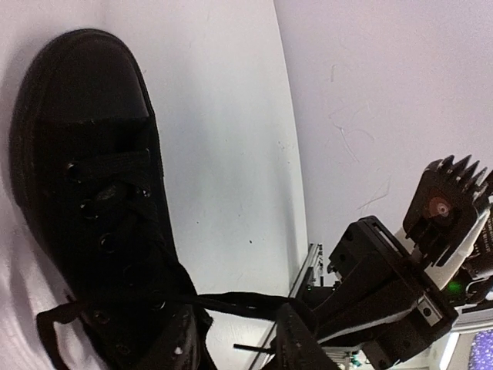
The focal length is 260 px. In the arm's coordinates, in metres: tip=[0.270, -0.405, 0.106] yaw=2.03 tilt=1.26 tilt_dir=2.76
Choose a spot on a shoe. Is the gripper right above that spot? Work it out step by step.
Shoe: at (86, 167)
Spot straight below the gripper: (165, 301)
Offset right in the image ≈ -0.039 m
Offset up in the image ≈ 0.055 m
Image right, in the arm's axes = (cos(yaw), sin(yaw)) = (cos(2.03), sin(2.03)) = (-0.443, 0.896)
Image up, in the arm's axes = (-sin(yaw), cos(yaw)) = (-0.896, -0.443)
Move = offset right × image right + offset up × image up = -0.039 × (-0.443, 0.896) + 0.055 × (-0.896, -0.443) = (-0.032, -0.059) m
Target = tip + move = (0.270, -0.405) + (-0.032, -0.059) = (0.238, -0.464) m
Length of the move = √((-0.032)² + (-0.059)²) = 0.067 m
Lined up (within 0.02 m)? 0.067 ≥ 0.02, so no
